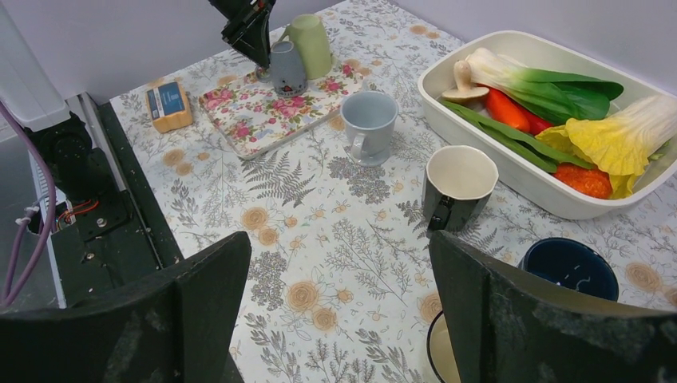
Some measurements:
How far is the dark blue mug near <560, 259> from where the fingertips are?

35.7 cm

How much more must the gripper move forward for its fingers to be level with the handle near <358, 143>?

28.7 cm

Is the handle near <358, 143> on the gripper's right or left side?

right

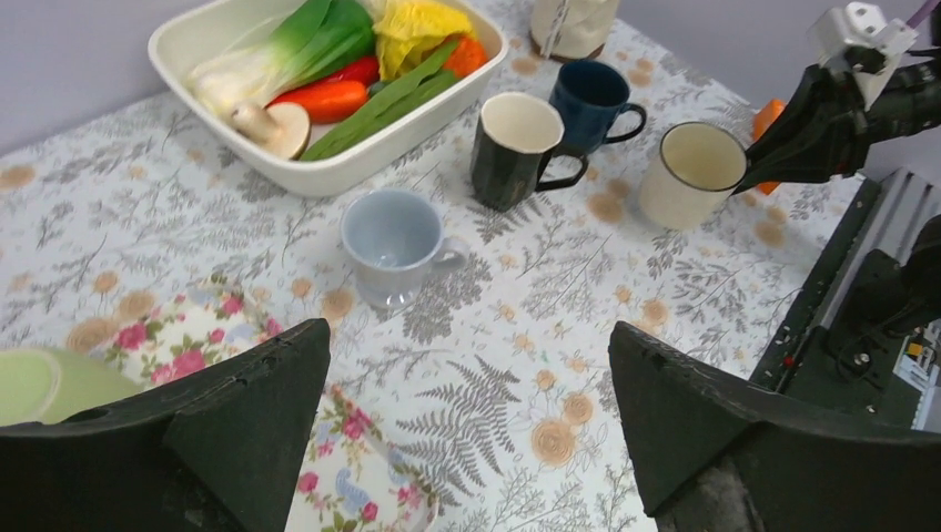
How far is the green cup from where the fingertips are?

29.5 cm

